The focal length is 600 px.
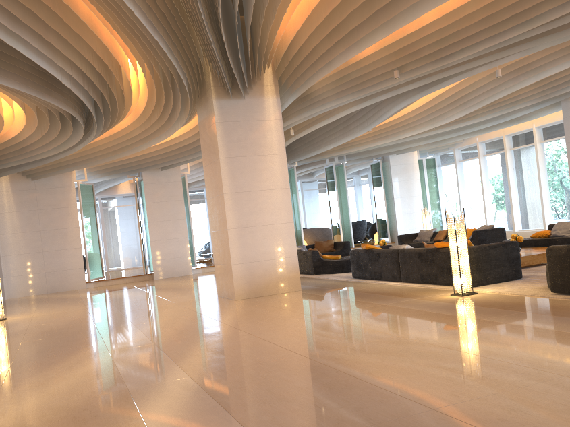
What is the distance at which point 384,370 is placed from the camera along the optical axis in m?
4.39

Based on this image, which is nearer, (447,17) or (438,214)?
(447,17)

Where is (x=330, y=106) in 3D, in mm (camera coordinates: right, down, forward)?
(913, -2156, 12151)

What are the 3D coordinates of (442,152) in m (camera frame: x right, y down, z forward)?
(6.22, -2.41, 23.72)

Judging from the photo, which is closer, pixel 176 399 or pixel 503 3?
pixel 176 399

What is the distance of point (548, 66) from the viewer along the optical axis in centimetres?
1127

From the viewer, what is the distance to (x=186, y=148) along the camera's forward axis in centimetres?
1685

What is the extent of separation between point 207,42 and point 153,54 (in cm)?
79

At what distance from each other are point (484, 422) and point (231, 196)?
7775 millimetres

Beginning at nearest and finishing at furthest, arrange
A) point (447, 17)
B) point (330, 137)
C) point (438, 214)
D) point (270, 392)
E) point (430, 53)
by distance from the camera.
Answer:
point (270, 392)
point (447, 17)
point (430, 53)
point (330, 137)
point (438, 214)

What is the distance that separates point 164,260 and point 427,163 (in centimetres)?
1109

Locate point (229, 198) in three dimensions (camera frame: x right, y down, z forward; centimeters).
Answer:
(-96, -26, 1045)

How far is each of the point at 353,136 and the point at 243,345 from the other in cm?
1182

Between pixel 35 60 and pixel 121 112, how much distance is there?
5111 millimetres

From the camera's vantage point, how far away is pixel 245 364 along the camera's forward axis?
513 cm

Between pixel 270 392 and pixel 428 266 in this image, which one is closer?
pixel 270 392

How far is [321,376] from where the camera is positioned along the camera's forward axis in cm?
444

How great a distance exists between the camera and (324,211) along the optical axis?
98.5 feet

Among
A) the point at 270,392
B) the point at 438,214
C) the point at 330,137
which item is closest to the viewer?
the point at 270,392

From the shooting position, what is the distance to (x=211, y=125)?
1073 cm

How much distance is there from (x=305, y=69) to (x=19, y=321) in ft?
22.5

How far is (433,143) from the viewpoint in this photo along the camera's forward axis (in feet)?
69.0

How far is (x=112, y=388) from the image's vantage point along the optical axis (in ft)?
15.7
